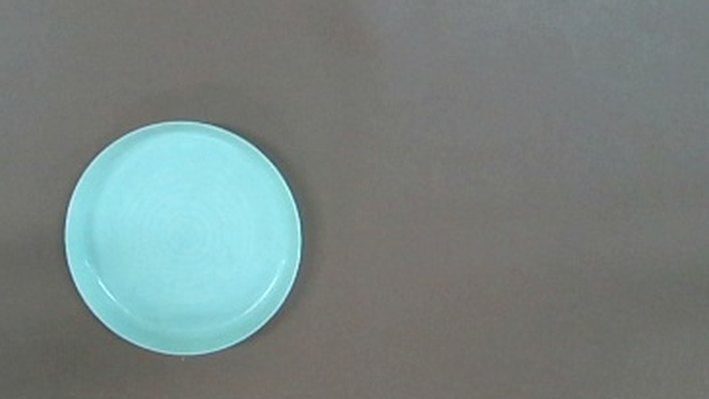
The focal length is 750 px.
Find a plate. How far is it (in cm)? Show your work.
Pixel: (184, 233)
Edges: (66, 238), (301, 238)
Size in the image = 301 - 66 = 235 px
Actual size ~ 18.7 cm
Depth = focal length * actual size / size in the image = 750 * 18.7 / 235 = 59.7 cm
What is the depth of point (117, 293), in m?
0.606
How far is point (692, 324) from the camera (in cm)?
59.5
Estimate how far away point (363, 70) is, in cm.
58.3
